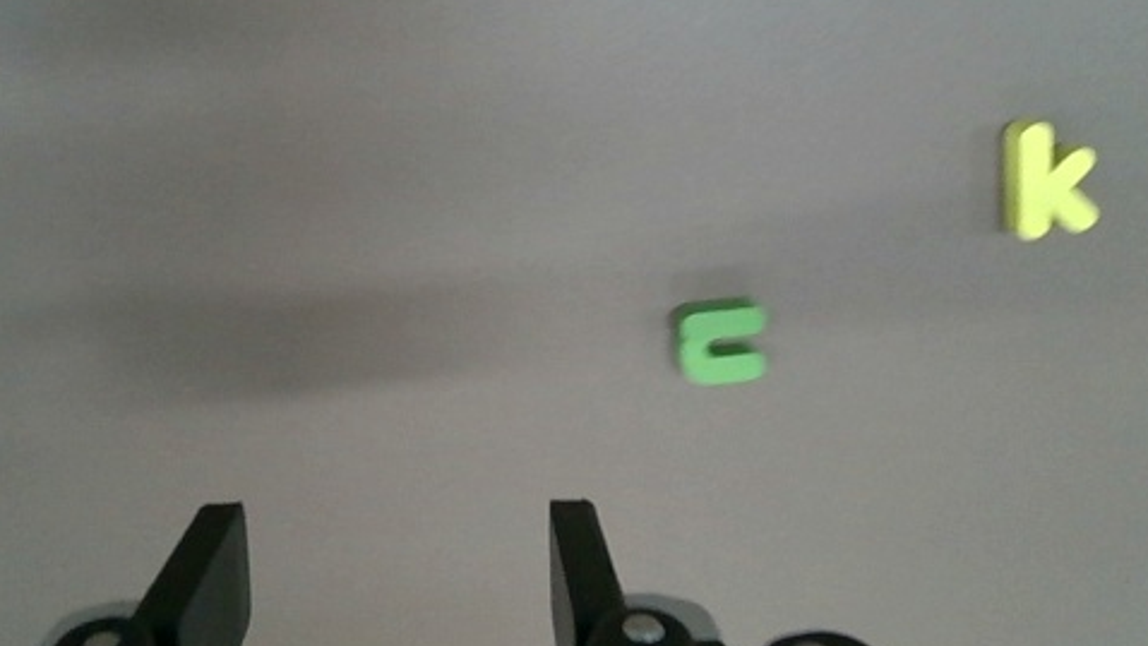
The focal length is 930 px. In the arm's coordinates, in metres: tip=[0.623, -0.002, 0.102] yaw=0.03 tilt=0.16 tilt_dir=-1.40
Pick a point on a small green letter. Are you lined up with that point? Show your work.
Small green letter: pixel (707, 361)
Spot straight below the gripper: (408, 311)
Offset right in the image ≈ 0.086 m
Offset up in the image ≈ -0.016 m
Image right, in the arm's axes = (cos(yaw), sin(yaw)) = (cos(0.03), sin(0.03)) = (1.000, 0.030)
Image up, in the arm's axes = (-sin(yaw), cos(yaw)) = (-0.030, 1.000)
Move = offset right × image right + offset up × image up = 0.086 × (1.000, 0.030) + (-0.016) × (-0.030, 1.000) = (0.086, -0.013) m
Goal = tip + move = (0.623, -0.002) + (0.086, -0.013) = (0.709, -0.015) m
Distance to move = √(0.086² + (-0.013)²) = 0.087 m
Lined up (within 0.02 m)? 0.087 ≥ 0.02, so no
